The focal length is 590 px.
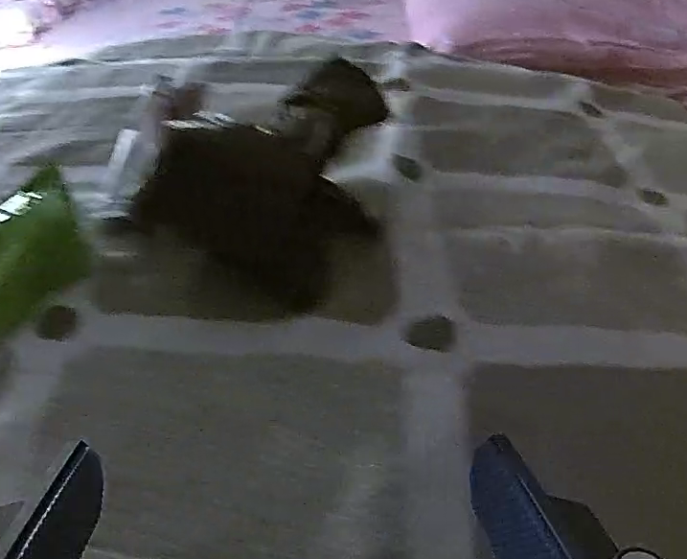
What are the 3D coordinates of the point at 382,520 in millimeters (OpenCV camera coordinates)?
(10, 59, 137)

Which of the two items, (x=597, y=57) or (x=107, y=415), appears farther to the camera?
(x=597, y=57)

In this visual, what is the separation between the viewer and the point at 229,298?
195 millimetres

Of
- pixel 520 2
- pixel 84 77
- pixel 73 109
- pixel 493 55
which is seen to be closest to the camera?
pixel 73 109

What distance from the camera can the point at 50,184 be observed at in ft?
0.694

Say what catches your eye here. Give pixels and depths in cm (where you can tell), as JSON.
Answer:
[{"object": "checked grey blanket", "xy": [292, 435], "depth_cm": 15.5}, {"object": "clear wrapper", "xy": [139, 147]}, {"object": "green wrapper", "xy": [19, 253], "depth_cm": 18.2}, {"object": "dark crumpled bag", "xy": [253, 186], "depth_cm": 17.9}]

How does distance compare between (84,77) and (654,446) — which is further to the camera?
(84,77)

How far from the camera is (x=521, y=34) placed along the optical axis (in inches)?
23.64

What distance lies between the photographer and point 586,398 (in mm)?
167

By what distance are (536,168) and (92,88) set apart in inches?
10.57

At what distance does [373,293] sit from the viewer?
0.199 m

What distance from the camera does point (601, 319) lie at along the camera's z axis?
194 mm

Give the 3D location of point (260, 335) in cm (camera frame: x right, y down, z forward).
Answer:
(-2.6, 1.7, 18.3)

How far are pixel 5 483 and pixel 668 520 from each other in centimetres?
18.3

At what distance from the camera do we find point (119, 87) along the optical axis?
33.6 centimetres

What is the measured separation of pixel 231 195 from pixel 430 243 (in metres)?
0.082

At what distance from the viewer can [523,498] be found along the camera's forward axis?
0.092 metres
